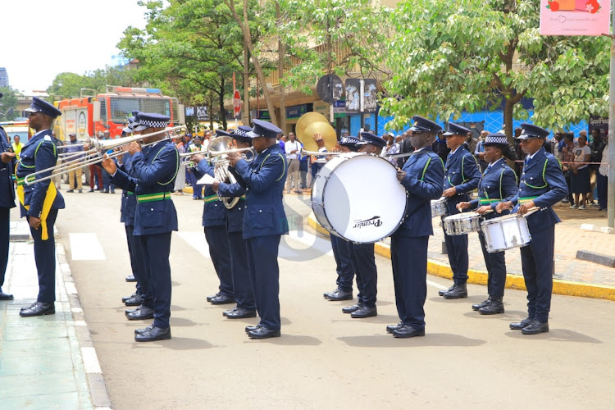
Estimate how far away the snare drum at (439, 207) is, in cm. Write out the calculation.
Opposite edges: (440, 197), (440, 216)
Real size: about 22.4 cm
Size in pixels = 216 - 197 = 19 px
Focal length: about 770 px
Distance from the camera = focal length * real size / size in pixels = 770 * 22.4 / 19 = 907.8 cm
